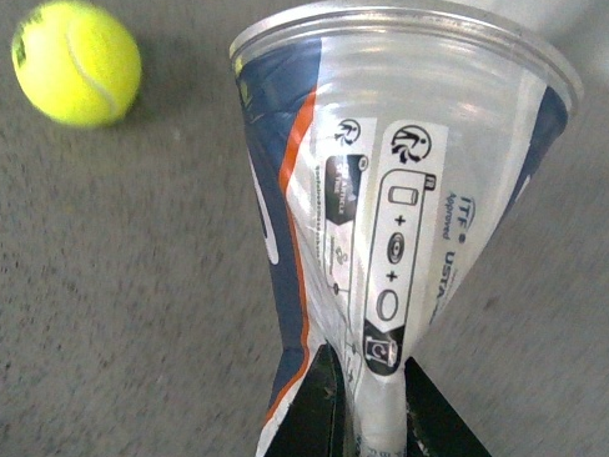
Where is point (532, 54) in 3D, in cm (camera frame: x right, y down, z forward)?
(3.8, -2.9, 8.4)

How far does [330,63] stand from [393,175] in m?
0.023

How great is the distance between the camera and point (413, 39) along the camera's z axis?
8.1cm

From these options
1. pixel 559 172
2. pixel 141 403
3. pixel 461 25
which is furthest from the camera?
pixel 559 172

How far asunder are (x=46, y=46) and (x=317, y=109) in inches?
9.82

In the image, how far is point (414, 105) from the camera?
8.0 centimetres

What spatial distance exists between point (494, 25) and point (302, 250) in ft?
0.160

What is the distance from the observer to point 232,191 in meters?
0.330

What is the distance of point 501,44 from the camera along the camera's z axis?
8.2 cm

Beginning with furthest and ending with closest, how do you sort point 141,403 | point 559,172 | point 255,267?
point 559,172
point 255,267
point 141,403

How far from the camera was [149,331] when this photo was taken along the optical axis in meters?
0.285

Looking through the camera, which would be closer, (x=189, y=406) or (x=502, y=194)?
(x=502, y=194)

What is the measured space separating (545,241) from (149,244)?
0.282 metres

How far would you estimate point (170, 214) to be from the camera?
316mm

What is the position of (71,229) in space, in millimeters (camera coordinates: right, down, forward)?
(-140, 0, 300)

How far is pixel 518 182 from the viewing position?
85 millimetres

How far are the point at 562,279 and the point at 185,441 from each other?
0.280 m

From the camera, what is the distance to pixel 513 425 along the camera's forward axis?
30.9 centimetres

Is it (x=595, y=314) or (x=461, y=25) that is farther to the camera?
(x=595, y=314)

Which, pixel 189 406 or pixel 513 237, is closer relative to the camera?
pixel 189 406

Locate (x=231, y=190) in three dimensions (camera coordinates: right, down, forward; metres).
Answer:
(-0.048, -0.025, 0.330)

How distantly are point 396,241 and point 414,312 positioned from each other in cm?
1.2

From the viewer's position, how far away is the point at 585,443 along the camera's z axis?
31.4cm
